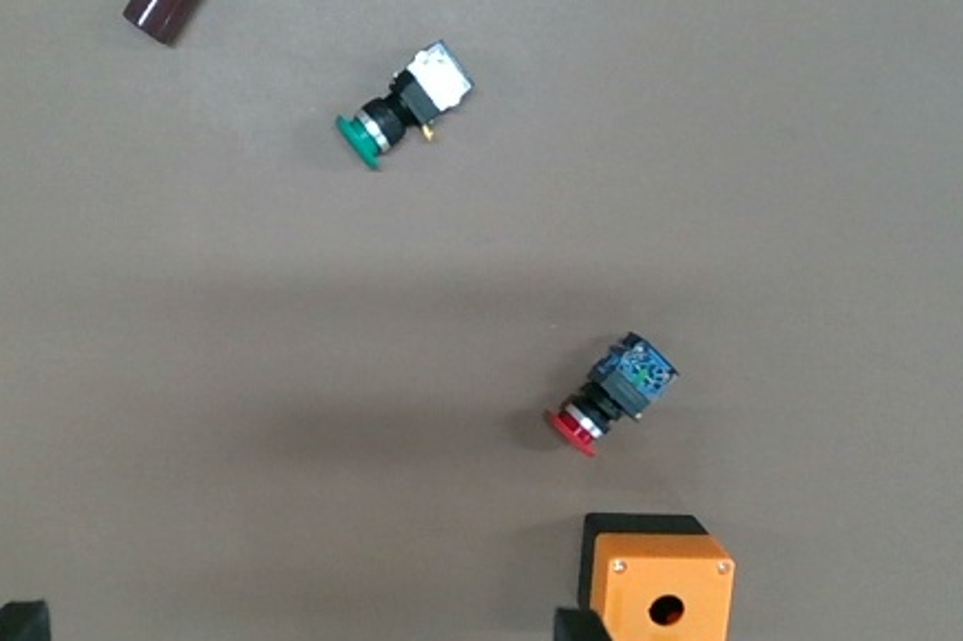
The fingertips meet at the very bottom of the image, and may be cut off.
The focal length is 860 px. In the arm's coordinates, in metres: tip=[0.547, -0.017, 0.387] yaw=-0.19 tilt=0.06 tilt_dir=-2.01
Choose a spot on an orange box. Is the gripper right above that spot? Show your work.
Orange box: at (657, 578)
Where the gripper would land: (352, 300)
Offset right in the image ≈ 0.187 m
Offset up in the image ≈ -0.166 m
Image right, in the arm's axes = (cos(yaw), sin(yaw)) = (cos(-0.19), sin(-0.19)) = (0.982, -0.189)
Image up, in the arm's axes = (-sin(yaw), cos(yaw)) = (0.189, 0.982)
Move = offset right × image right + offset up × image up = 0.187 × (0.982, -0.189) + (-0.166) × (0.189, 0.982) = (0.152, -0.198) m
Goal = tip + move = (0.547, -0.017) + (0.152, -0.198) = (0.699, -0.215) m
Length of the move = √(0.152² + (-0.198)²) = 0.250 m
Lined up (within 0.02 m)? 0.250 ≥ 0.02, so no
